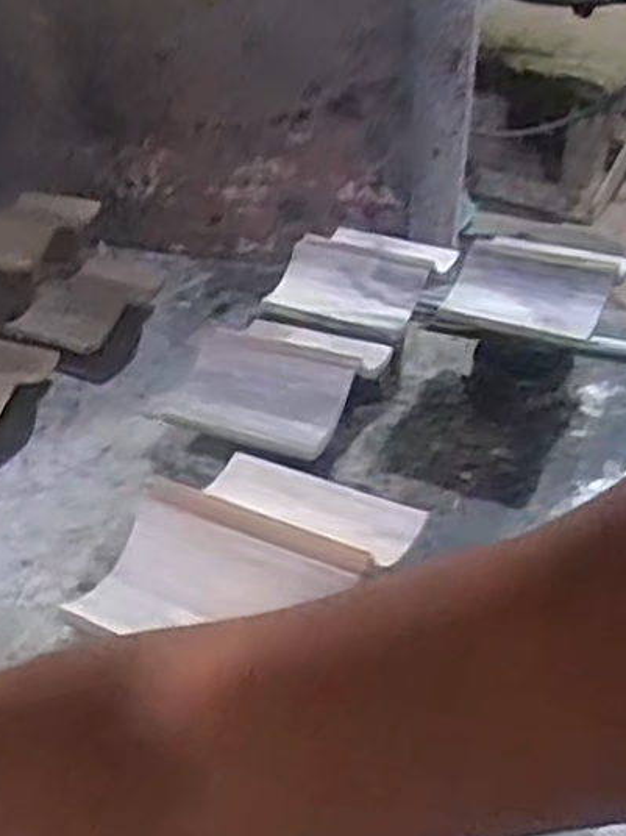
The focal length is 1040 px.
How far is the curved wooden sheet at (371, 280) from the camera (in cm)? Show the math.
Edge pixels: (262, 307), (457, 253)
Actual span ~ 14.2 cm
Span in pixels = sqrt((457 - 262)**2 + (307 - 253)**2) = 202 px
Depth = focal length * actual span / span in pixels = 1040 * 14.2 / 202 = 73.1 cm
